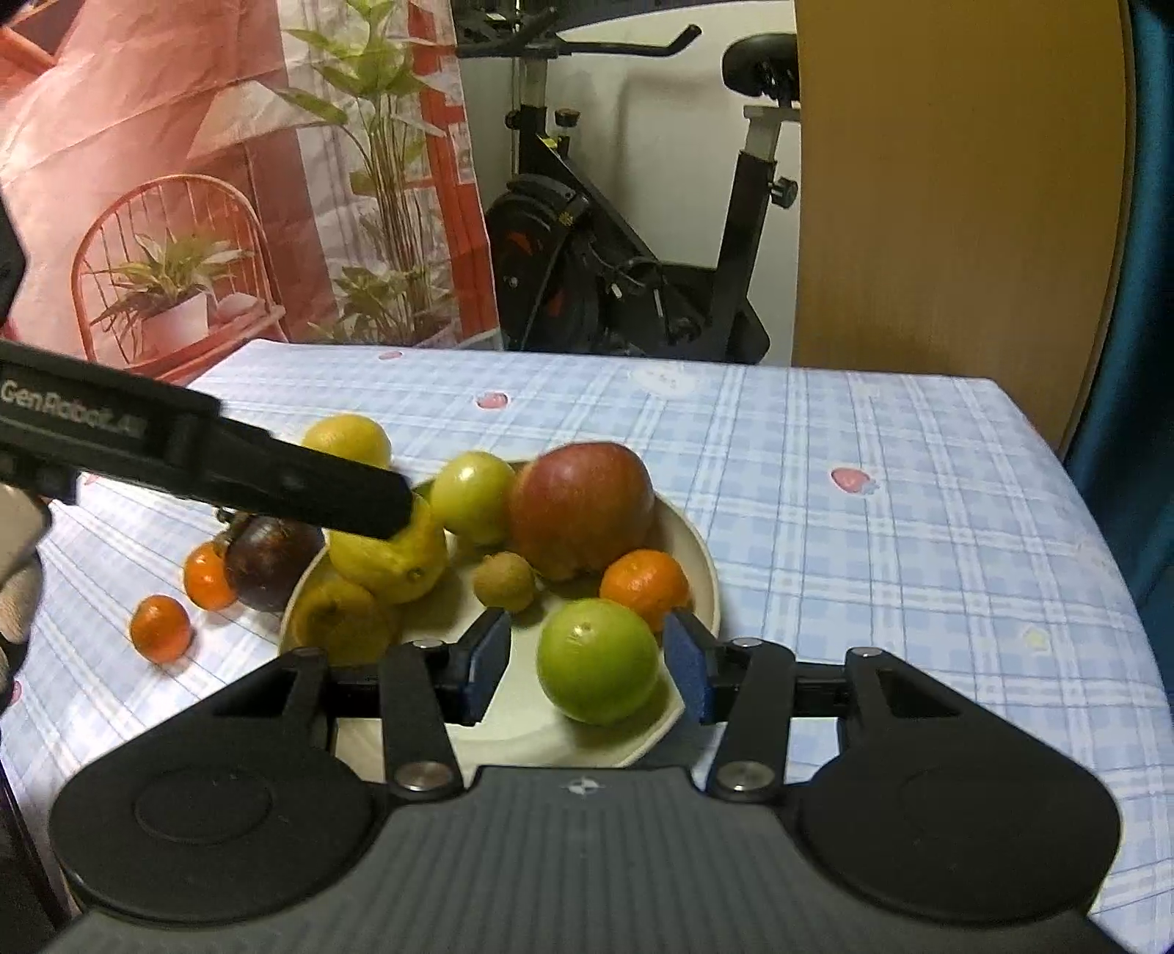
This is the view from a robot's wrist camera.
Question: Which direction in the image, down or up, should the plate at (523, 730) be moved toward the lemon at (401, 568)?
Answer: Up.

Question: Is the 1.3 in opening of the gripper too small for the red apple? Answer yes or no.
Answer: Yes.

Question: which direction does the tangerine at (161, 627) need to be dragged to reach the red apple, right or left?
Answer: Right.

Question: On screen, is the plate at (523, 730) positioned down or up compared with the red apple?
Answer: Down.

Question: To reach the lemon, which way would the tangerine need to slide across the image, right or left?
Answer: Right.

